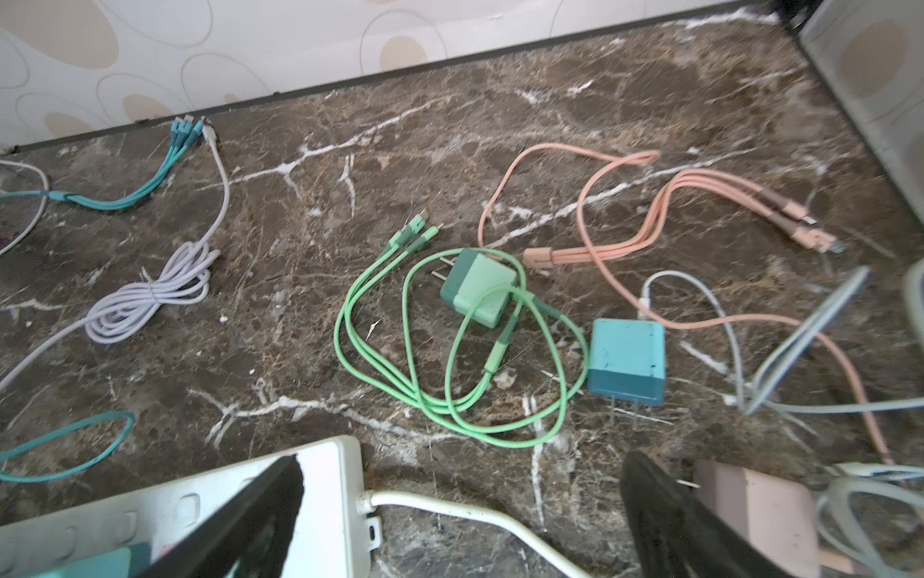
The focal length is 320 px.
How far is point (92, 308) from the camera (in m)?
0.28
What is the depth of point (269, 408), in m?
0.25
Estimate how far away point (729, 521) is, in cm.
16.9
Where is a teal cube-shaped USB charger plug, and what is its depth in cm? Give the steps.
Position in the image: (627, 342)
Edge pixels: (624, 399), (631, 320)
Size in the image = sqrt((631 - 624)**2 + (399 - 320)**2) = 79 px
Real size ~ 4.5 cm
Depth = focal length * real size / size in the image = 320 * 4.5 / 79 = 18.2 cm
